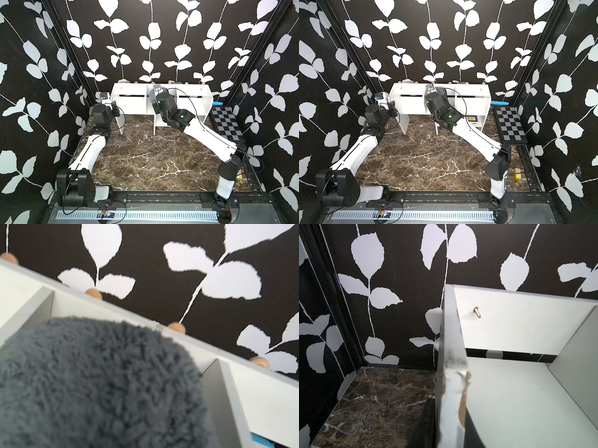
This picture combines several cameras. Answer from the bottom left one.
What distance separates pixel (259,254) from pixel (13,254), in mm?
461
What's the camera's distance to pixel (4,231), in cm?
32.9
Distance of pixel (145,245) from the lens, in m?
0.358
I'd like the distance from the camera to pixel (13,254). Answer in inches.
14.1
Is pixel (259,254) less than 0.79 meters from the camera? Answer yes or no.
Yes.
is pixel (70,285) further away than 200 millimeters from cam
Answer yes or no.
Yes.
